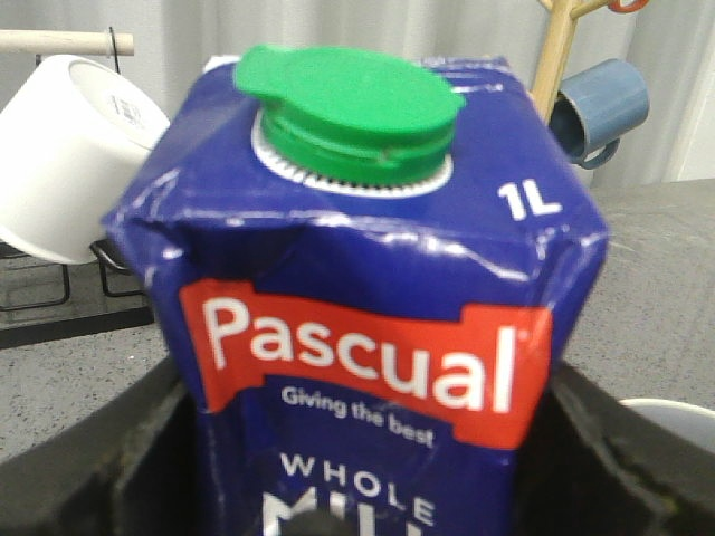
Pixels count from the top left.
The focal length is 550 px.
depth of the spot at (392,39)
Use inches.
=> approximately 21.7 inches
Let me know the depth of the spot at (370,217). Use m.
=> approximately 0.067 metres
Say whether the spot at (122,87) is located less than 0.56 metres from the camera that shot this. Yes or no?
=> yes
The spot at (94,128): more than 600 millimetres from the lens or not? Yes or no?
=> no
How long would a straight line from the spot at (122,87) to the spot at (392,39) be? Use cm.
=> approximately 30.4 centimetres
